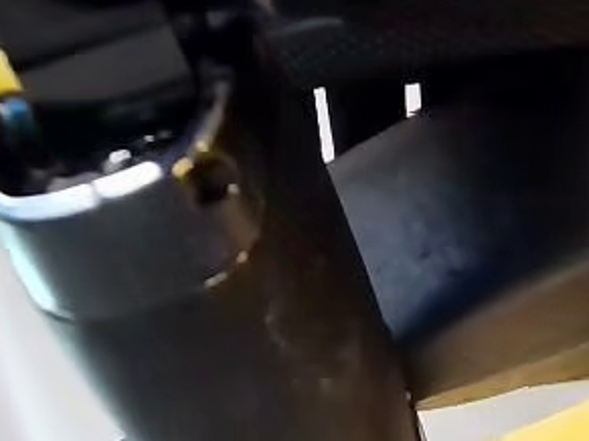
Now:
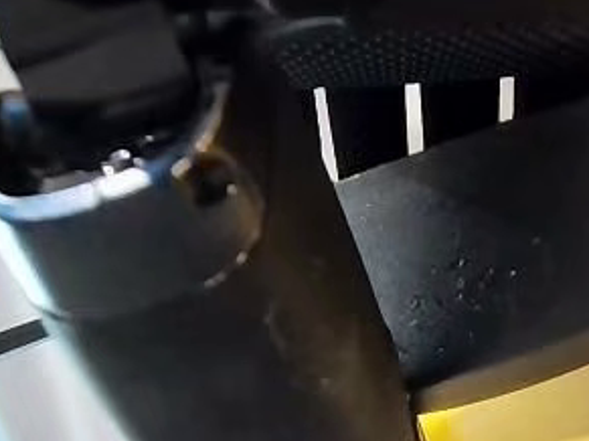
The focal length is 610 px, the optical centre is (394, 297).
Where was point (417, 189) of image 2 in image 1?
moved
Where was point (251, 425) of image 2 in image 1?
on the gripper
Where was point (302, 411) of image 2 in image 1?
on the gripper
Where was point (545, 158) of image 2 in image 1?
moved
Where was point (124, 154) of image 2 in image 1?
on the gripper
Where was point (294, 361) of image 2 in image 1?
on the gripper
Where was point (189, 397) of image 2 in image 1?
on the gripper
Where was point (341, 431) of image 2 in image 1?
on the gripper
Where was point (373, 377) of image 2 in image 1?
on the gripper
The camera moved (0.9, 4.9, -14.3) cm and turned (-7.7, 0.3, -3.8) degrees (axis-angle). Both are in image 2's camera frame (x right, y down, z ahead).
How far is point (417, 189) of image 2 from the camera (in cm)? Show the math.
Match in image 1: it moved, so can't triangulate
Estimated depth ~ 9.5 cm
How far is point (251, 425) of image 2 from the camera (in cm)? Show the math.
Match in image 1: it moves with the camera, so can't triangulate
Estimated depth ~ 6.8 cm
